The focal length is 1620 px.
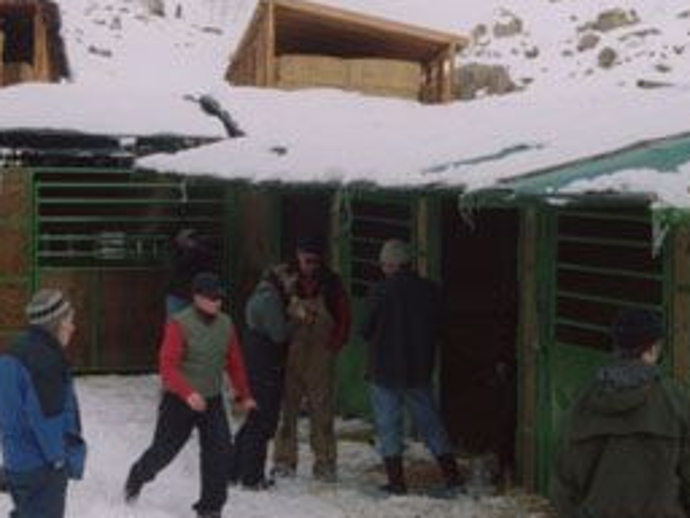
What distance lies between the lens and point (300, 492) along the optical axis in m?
12.0

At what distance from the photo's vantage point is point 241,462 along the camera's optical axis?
39.5ft

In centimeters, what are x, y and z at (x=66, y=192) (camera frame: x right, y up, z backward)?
(-311, 74, -1796)

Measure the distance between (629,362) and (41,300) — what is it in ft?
10.8

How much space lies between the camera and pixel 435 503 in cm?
1175

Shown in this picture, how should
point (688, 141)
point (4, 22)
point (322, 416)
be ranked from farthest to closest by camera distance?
point (4, 22), point (322, 416), point (688, 141)

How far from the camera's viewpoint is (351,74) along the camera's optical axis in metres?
25.8

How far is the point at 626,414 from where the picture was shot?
611 centimetres

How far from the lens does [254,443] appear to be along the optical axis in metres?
12.0

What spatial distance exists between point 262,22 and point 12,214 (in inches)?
352

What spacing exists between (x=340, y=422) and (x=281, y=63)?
10970 mm

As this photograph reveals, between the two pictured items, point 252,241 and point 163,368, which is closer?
point 163,368

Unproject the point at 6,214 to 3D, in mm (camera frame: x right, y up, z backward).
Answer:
(-3725, 490, -17709)

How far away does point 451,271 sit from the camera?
14215mm

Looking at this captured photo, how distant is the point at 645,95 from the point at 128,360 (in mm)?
7363

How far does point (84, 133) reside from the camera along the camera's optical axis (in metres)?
18.1

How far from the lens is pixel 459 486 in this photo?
1203cm

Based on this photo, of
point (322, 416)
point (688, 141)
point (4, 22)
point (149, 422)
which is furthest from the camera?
point (4, 22)

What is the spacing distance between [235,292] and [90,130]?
2.45 meters

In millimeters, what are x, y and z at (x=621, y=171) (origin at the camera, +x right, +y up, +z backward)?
(1488, 471, -8798)

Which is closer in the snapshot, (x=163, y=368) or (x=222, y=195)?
(x=163, y=368)

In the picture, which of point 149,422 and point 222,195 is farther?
point 222,195

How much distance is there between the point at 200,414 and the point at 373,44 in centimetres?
1810
